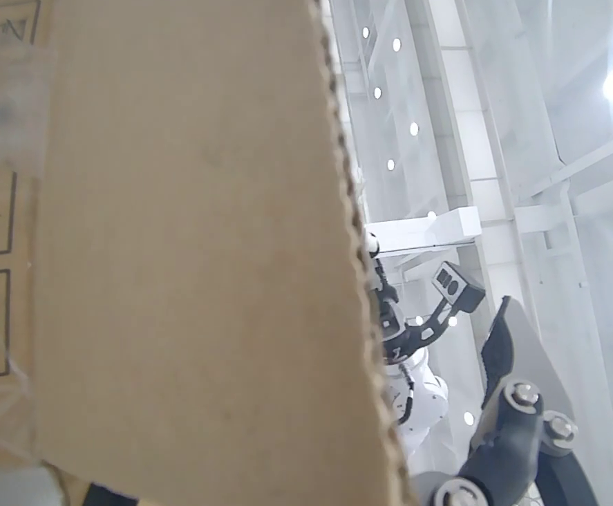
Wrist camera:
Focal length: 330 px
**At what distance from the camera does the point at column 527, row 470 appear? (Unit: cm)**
5.7 centimeters from the camera.

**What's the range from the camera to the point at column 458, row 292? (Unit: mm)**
It's 357 millimeters away.

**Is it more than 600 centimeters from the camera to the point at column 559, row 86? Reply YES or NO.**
NO.

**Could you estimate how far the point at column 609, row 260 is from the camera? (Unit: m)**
It's roughly 3.843 meters from the lens.

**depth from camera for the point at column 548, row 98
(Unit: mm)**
Its depth is about 4369 millimeters.

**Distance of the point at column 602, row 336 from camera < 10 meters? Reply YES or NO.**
YES.

